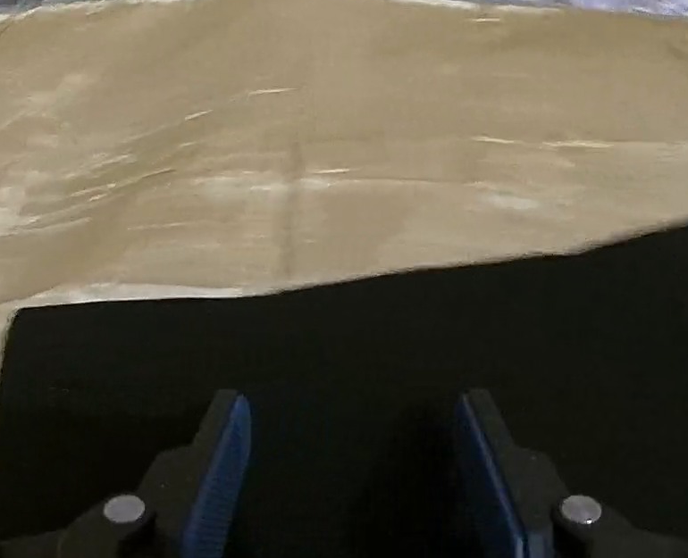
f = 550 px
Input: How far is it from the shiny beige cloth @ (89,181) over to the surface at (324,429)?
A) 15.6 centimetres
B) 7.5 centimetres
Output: A) 15.6 centimetres
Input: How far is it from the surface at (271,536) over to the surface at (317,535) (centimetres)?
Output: 1.1 centimetres
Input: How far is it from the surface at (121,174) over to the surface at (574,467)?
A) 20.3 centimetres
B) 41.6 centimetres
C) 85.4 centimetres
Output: A) 20.3 centimetres
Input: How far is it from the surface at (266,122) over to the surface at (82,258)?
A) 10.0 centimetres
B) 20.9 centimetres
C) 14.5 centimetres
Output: A) 10.0 centimetres
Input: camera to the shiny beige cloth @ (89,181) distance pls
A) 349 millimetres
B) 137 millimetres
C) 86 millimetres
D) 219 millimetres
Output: D) 219 millimetres
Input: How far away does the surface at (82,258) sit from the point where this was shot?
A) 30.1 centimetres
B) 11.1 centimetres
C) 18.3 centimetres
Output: C) 18.3 centimetres
